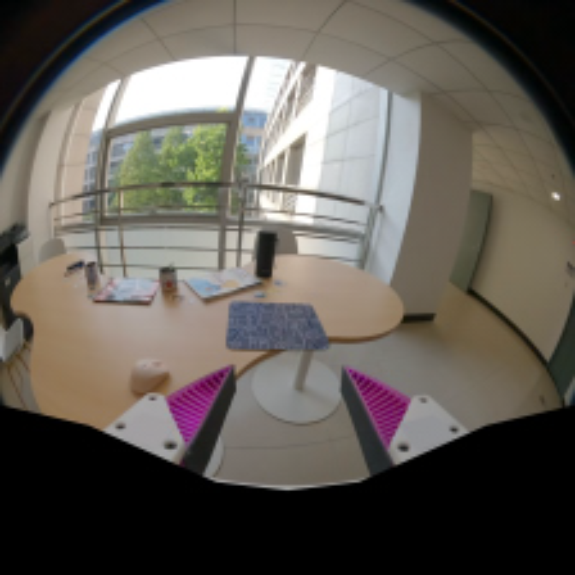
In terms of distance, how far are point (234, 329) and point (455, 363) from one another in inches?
87.26

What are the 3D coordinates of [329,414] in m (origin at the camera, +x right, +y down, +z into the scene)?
(0.255, 0.775, 1.188)

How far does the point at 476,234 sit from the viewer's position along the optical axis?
3106 mm

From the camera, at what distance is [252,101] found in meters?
1.642

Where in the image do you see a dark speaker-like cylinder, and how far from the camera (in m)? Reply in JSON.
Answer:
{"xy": [265, 252], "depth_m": 0.976}

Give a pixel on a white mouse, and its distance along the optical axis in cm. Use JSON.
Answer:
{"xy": [152, 378], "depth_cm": 39.4}

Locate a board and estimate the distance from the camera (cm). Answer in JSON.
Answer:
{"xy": [219, 286], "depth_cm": 86.6}

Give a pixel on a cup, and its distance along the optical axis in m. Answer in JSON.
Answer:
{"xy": [170, 275], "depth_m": 0.755}

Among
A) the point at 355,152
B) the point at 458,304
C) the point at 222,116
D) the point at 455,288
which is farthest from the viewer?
the point at 455,288

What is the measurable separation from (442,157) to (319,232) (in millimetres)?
1603

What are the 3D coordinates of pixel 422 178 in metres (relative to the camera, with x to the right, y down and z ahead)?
(1.229, -0.991, 1.600)

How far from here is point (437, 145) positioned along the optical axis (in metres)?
1.456

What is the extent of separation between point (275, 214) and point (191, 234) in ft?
2.888

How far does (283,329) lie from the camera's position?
0.685m

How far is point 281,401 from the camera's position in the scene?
1.236 meters

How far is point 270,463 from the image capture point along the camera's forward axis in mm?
870

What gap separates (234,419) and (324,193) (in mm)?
2014

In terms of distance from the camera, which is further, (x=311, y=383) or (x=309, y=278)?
(x=311, y=383)

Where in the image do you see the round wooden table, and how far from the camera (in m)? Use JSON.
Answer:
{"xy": [347, 304], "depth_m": 0.899}

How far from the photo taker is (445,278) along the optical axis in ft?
7.143

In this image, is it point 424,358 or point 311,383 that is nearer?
point 311,383

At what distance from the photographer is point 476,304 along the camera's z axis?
313.6cm
